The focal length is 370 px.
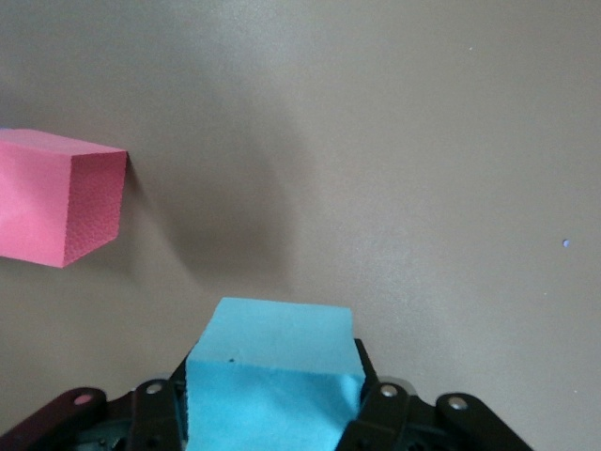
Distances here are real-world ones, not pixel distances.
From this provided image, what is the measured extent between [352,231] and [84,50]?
0.654ft

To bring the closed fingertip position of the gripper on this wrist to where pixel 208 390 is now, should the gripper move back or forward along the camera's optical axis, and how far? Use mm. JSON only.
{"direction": "back", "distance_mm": 46}

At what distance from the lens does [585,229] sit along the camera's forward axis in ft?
0.84

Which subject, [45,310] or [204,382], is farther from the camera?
[45,310]

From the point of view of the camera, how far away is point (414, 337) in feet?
0.89

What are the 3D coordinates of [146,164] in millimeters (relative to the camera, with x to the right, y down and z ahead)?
(-101, -42, 233)

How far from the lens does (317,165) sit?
0.24m

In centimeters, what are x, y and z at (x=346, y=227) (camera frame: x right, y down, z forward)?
(2.9, -0.1, 24.9)

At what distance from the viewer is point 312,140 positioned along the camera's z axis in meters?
0.23

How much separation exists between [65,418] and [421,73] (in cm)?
23.9

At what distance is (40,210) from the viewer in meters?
0.18

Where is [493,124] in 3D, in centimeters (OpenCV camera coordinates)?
(12.4, -6.8, 23.5)

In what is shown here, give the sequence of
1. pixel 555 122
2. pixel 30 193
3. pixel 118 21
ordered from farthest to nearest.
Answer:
pixel 555 122 > pixel 118 21 > pixel 30 193

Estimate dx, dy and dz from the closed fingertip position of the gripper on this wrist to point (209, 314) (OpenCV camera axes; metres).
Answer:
(-0.057, -0.001, 0.097)

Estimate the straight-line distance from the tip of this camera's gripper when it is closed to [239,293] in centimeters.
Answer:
10.1

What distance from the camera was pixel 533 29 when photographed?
0.727 ft

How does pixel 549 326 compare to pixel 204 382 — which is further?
pixel 549 326

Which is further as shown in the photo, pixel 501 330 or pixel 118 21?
pixel 501 330

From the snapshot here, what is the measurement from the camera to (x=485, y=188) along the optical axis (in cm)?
24.6

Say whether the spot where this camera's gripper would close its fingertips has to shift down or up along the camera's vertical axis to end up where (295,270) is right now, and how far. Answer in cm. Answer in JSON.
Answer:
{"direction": "up", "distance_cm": 3.4}

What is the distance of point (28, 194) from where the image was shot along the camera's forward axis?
0.580 ft

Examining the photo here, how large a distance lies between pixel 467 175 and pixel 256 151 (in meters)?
0.14

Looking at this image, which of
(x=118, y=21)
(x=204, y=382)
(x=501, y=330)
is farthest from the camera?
(x=501, y=330)

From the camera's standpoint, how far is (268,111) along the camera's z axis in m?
0.23

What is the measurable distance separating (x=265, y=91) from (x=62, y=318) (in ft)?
0.70

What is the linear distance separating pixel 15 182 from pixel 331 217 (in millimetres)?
174

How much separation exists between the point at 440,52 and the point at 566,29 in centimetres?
7.8
